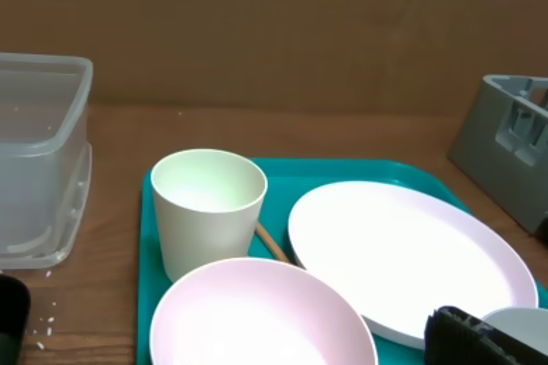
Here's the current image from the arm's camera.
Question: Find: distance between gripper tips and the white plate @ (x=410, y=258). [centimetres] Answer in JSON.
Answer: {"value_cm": 32.6}

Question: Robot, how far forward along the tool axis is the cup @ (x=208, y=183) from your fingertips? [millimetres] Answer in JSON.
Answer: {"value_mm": 223}

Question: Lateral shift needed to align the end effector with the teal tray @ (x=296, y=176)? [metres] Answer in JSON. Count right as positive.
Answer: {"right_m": 0.088}

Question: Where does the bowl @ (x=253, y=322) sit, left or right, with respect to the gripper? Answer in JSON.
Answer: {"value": "right"}

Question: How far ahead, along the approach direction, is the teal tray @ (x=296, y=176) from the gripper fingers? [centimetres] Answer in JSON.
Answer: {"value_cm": 35.1}

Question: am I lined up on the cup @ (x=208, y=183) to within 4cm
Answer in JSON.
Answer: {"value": false}

